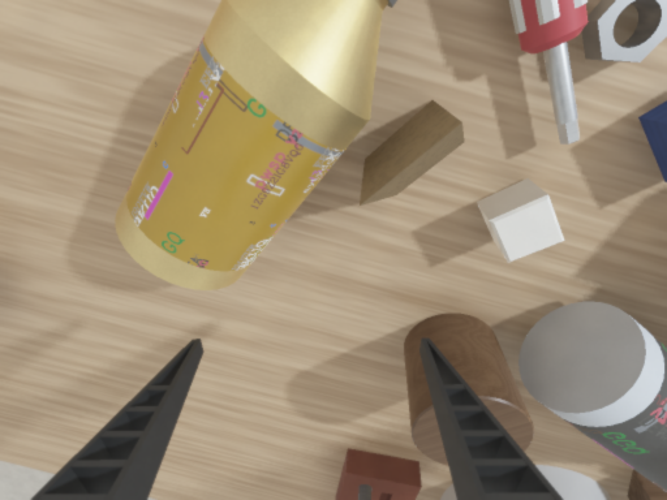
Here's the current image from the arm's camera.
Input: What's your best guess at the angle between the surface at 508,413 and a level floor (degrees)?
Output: Roughly 1°
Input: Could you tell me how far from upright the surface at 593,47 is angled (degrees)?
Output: Roughly 0°
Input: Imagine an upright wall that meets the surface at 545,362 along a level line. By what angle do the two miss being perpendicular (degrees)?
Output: Roughly 90°
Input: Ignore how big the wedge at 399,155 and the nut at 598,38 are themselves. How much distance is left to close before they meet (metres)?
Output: Roughly 0.06 m
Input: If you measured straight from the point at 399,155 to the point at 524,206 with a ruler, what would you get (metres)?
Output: Roughly 0.07 m
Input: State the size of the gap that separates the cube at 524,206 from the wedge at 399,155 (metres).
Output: Roughly 0.03 m
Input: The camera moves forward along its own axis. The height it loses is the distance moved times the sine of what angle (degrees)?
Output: Roughly 60°
